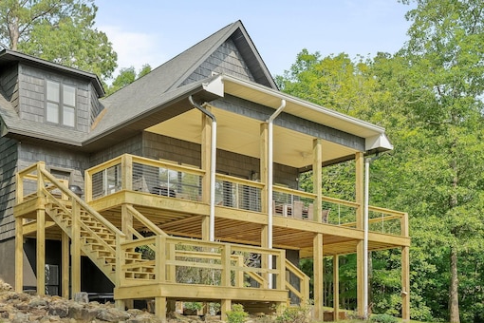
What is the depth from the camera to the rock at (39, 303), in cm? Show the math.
Opposite edges: (28, 304), (47, 301)
Physical size across the view ≈ 36.6 cm
Size in pixels = √((47 − 28)² + (304 − 301)²) = 19 px
Focal length ≈ 650 px
Distance from the camera = focal length × physical size ÷ size in pixels = 650 × 36.6 ÷ 19 = 1252.1 cm
